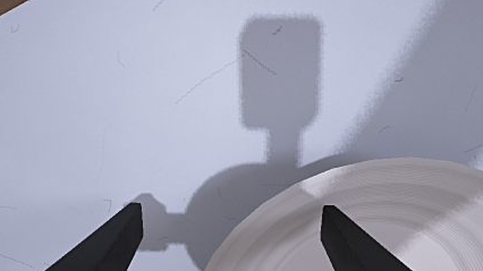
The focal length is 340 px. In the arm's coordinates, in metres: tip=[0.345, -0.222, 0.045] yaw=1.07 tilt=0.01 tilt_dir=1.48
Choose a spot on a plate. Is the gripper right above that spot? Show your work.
Plate: pixel (439, 240)
Spot straight below the gripper: (231, 207)
Offset right in the picture ≈ 0.100 m
Offset up in the picture ≈ -0.014 m
Picture right, in the arm's axes = (cos(yaw), sin(yaw)) = (cos(1.07), sin(1.07)) = (0.480, 0.877)
Picture up, in the arm's axes = (-sin(yaw), cos(yaw)) = (-0.877, 0.480)
Move = offset right × picture right + offset up × picture up = 0.100 × (0.480, 0.877) + (-0.014) × (-0.877, 0.480) = (0.060, 0.081) m
Target = tip + move = (0.345, -0.222) + (0.060, 0.081) = (0.405, -0.141) m
Length of the move = √(0.060² + 0.081²) = 0.101 m
Lined up (within 0.02 m)? 0.101 ≥ 0.02, so no
